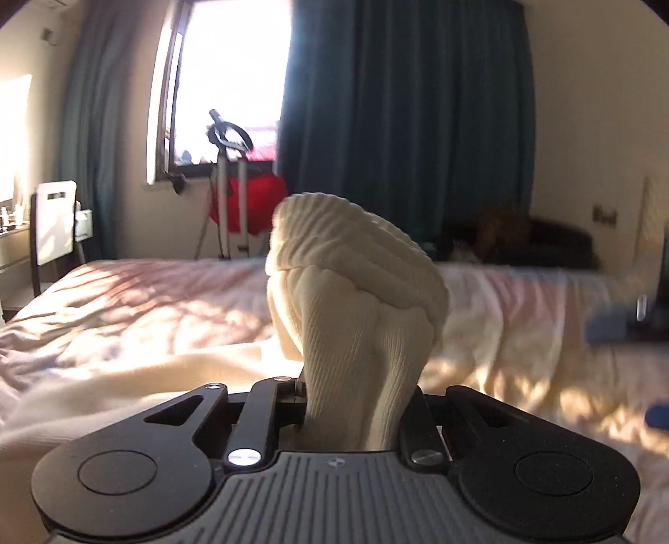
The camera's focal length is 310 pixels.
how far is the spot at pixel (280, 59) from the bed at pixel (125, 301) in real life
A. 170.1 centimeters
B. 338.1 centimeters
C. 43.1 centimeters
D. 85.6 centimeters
A. 170.1 centimeters
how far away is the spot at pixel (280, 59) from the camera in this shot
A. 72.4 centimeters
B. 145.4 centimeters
B. 145.4 centimeters
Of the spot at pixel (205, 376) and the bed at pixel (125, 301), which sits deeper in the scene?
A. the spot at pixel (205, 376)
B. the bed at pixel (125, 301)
B. the bed at pixel (125, 301)
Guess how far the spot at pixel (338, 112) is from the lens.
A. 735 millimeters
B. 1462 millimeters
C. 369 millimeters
B. 1462 millimeters
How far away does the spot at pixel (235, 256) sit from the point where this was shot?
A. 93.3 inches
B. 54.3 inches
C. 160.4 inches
B. 54.3 inches
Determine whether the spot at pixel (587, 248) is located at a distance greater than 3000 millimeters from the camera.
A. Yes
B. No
B. No
